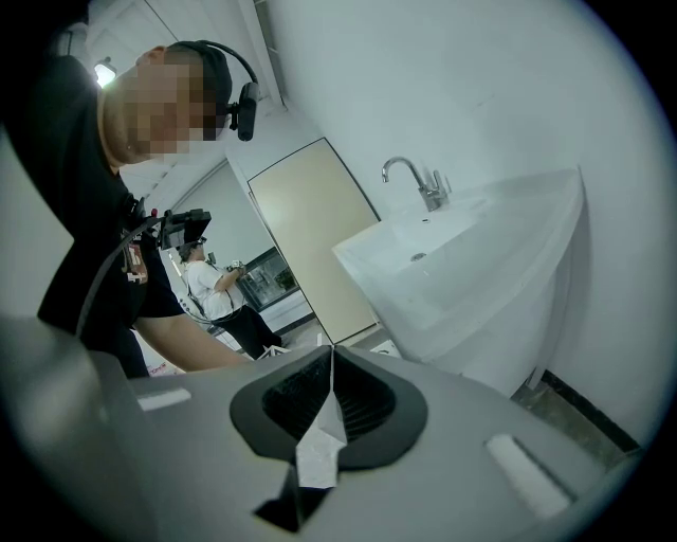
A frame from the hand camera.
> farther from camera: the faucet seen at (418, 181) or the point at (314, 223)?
point at (314, 223)
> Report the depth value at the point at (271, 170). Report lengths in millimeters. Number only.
1287
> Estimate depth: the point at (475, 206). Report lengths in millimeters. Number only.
349
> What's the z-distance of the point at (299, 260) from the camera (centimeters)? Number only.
135.5
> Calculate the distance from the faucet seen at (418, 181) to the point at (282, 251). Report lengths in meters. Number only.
1.137
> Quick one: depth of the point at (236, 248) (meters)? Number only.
1.990
